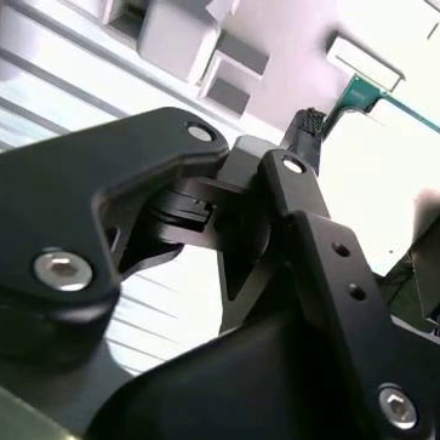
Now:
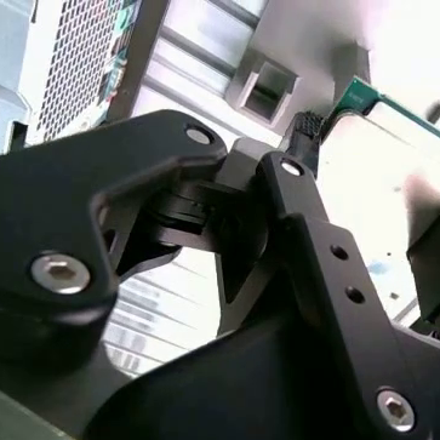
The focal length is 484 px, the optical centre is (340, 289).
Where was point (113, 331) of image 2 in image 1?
hidden
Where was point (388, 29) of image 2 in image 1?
out of view
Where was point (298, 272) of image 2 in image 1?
on the gripper
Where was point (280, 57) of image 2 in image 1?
out of view
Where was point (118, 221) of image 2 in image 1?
on the gripper
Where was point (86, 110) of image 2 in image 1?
out of view
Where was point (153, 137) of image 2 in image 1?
on the gripper
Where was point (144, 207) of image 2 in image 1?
on the gripper
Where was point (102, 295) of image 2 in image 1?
on the gripper
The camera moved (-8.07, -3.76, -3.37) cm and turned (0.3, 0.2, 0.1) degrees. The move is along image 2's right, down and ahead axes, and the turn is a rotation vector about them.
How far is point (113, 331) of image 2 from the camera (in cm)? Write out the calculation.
Same point in image 1: hidden, so can't triangulate
Estimated depth ~ 53.9 cm
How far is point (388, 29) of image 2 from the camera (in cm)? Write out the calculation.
Same point in image 1: out of view, so can't triangulate
Estimated depth ~ 33.4 cm
